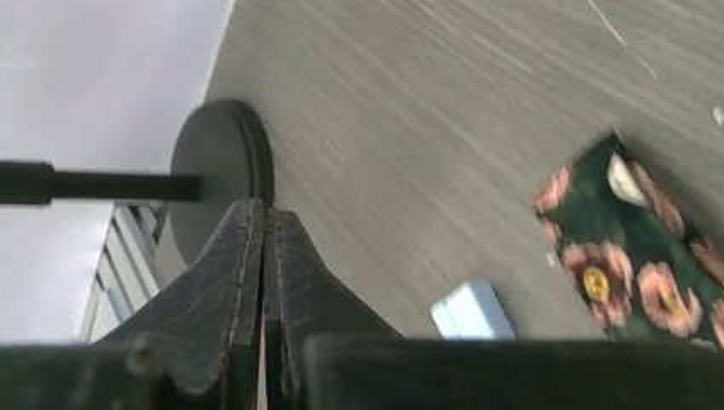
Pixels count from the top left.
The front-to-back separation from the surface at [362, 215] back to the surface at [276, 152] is 5.8 centimeters.
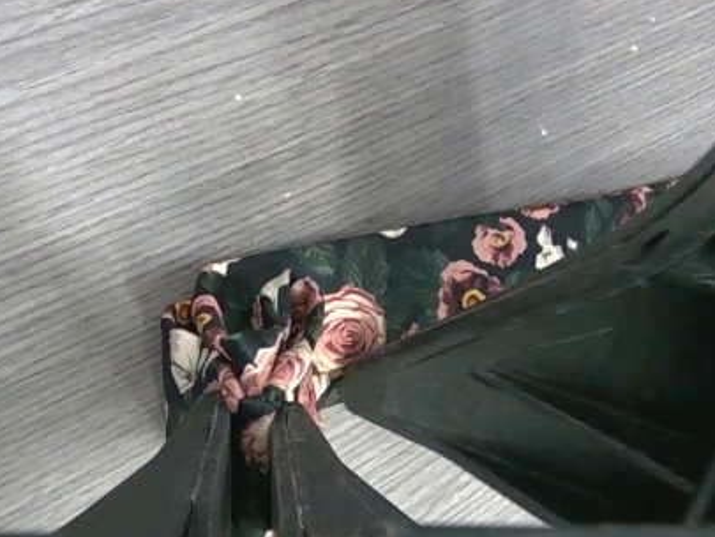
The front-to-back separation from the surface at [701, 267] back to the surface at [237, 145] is 4.0 centimeters.
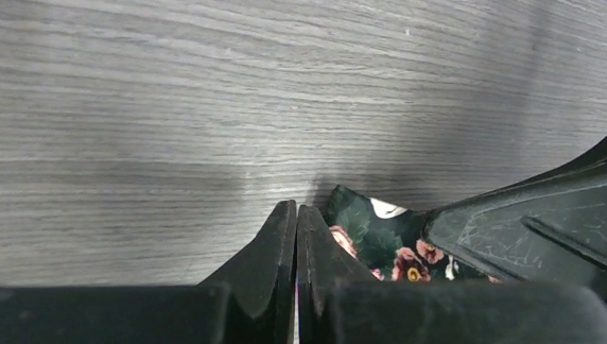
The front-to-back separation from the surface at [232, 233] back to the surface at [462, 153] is 6.1 centimeters.
